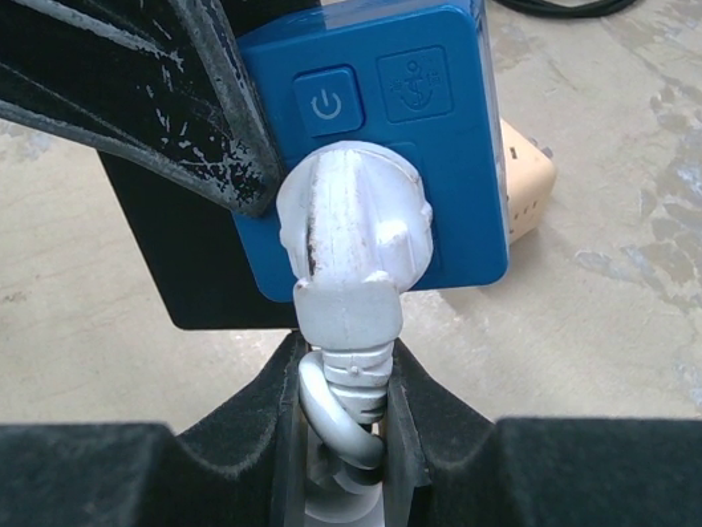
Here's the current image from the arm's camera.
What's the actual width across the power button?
12 mm.

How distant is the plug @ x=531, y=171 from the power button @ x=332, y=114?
201 mm.

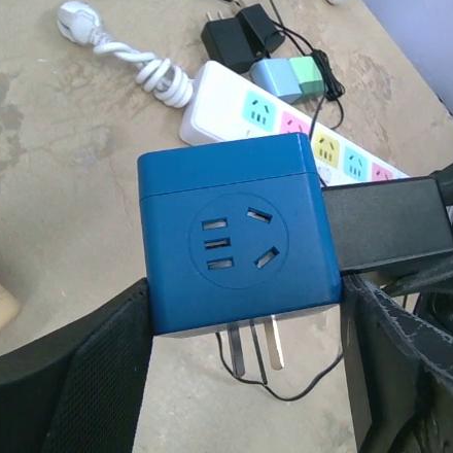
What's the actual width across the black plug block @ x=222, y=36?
40 mm.

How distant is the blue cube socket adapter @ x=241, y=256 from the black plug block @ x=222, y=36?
344 mm.

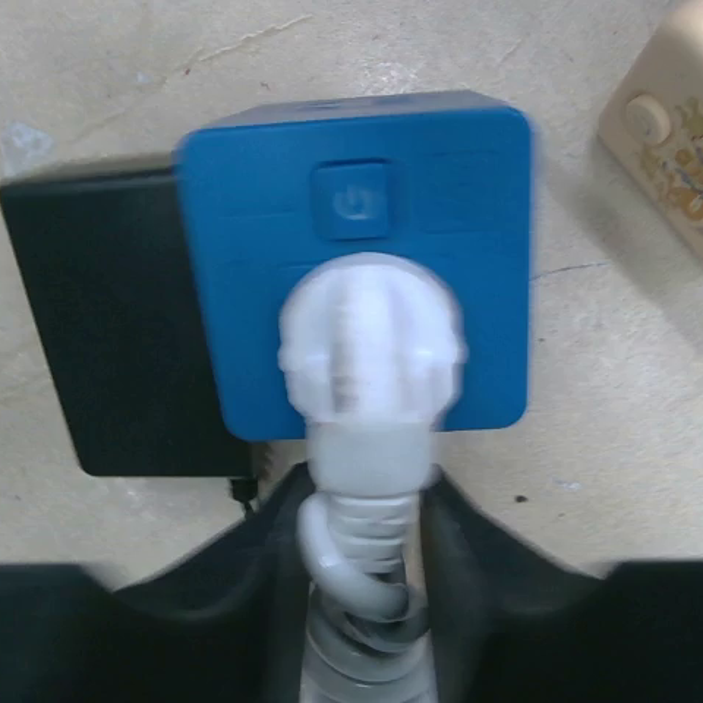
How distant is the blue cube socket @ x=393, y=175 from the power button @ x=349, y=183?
7 mm.

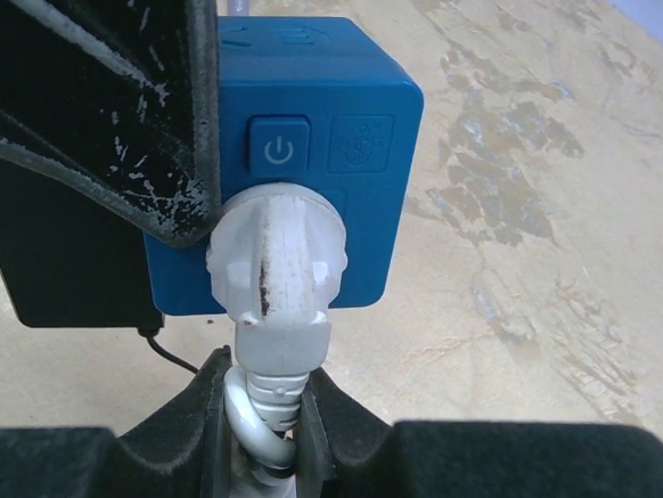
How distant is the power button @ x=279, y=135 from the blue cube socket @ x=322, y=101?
10 mm.

